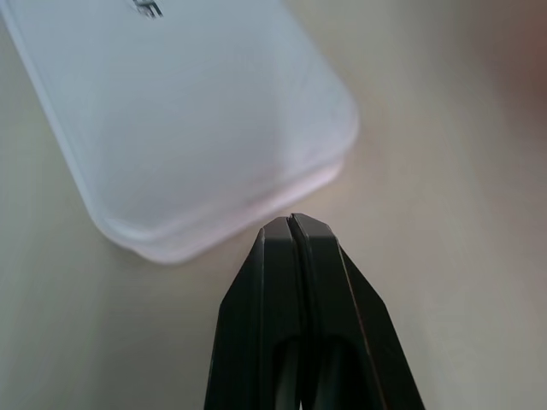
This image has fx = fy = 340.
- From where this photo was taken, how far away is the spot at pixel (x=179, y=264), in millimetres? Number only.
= 98
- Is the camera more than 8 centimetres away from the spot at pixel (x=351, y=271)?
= no
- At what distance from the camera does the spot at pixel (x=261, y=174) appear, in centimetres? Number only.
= 10.1
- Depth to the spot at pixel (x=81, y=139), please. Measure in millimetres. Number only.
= 97
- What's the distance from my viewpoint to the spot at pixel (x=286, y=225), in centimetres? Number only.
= 8.2
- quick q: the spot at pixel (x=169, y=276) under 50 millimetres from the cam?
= no
